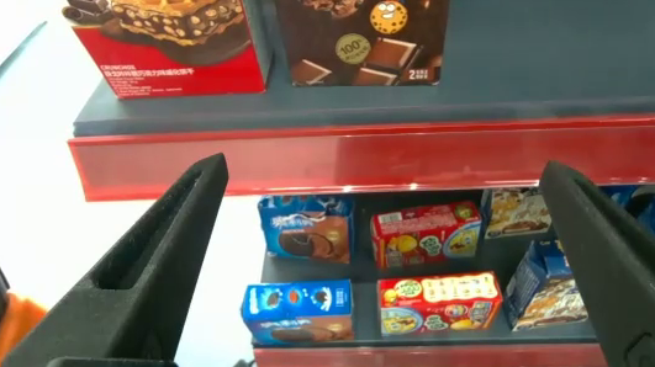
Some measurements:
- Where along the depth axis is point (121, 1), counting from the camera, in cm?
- Close to 20.7 cm.
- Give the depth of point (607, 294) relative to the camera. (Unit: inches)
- I'd say 3.5 in.
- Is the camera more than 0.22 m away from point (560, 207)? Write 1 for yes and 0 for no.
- 0
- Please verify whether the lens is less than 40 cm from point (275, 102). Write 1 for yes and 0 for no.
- 1
